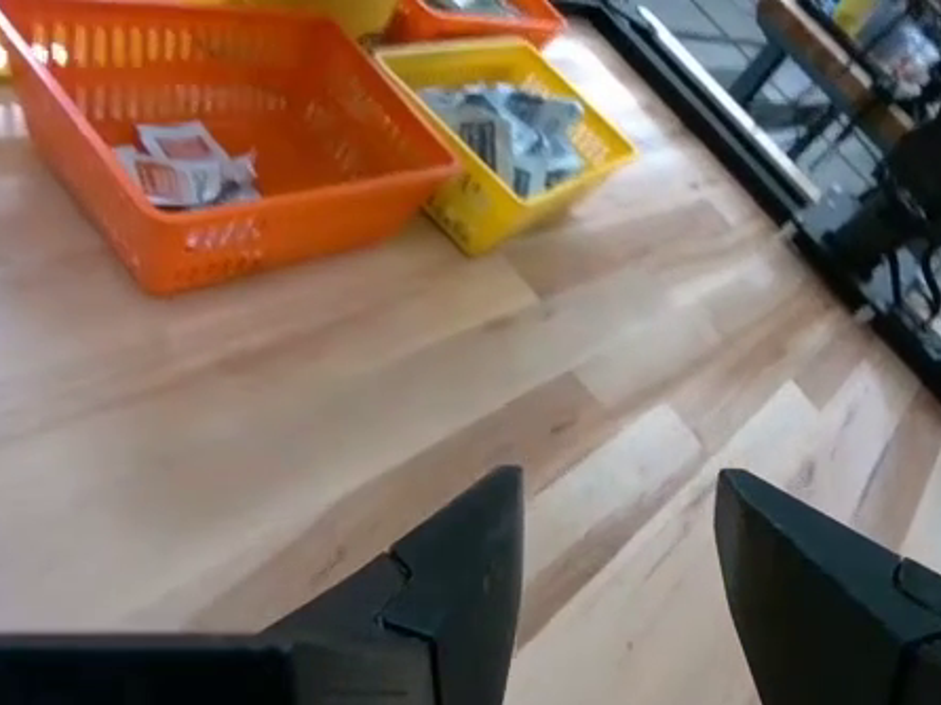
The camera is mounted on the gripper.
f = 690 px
Starting from the centre of the picture, which direction leads toward the orange basket at (x=121, y=64), right or left?
Left

If I add a logo on one half, which half keeps it off the part of the orange basket at (x=121, y=64), right or left?
Right

